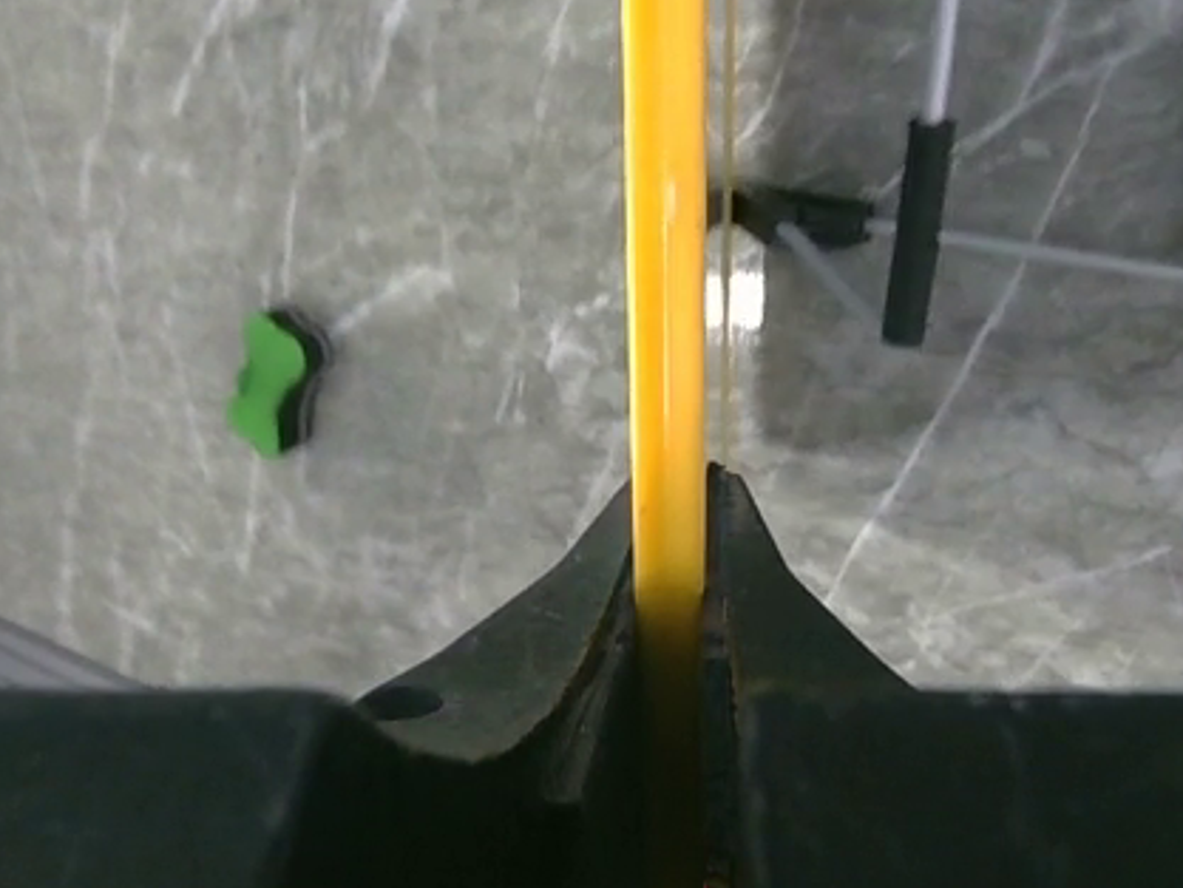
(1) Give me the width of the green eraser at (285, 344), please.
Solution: I'd estimate 0.035 metres.
